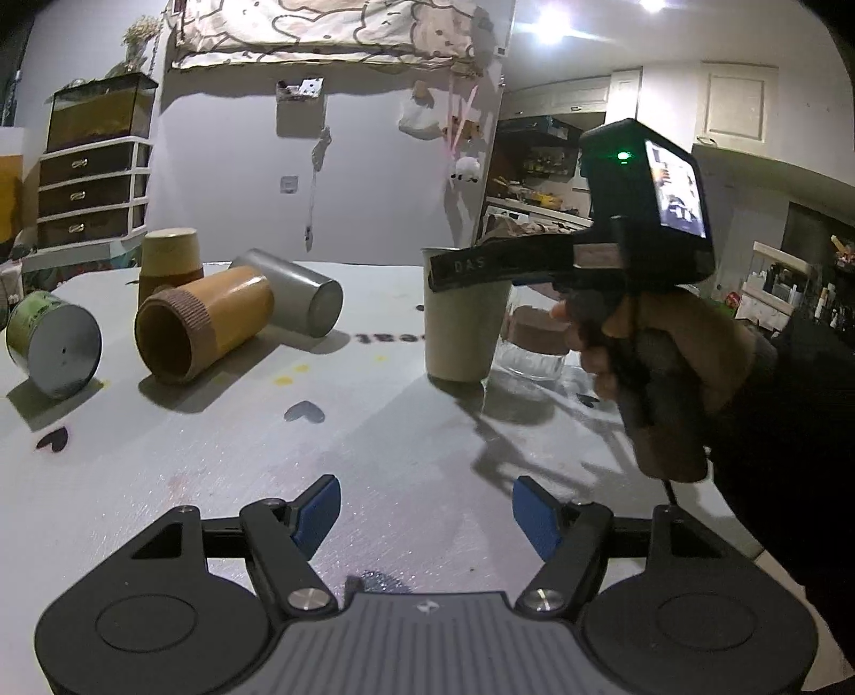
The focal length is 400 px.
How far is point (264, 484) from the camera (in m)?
0.197
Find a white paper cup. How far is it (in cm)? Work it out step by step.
Position in the image: (461, 319)
Edge pixels: (424, 316), (504, 313)
Apparent size = sqrt((504 - 424)^2 + (316 - 313)^2) = 80 px
True size: about 6.4 cm
Distance = focal length * true size / apparent size = 400 * 6.4 / 80 = 32.0 cm
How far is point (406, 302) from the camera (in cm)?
51.3
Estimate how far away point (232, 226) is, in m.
1.037
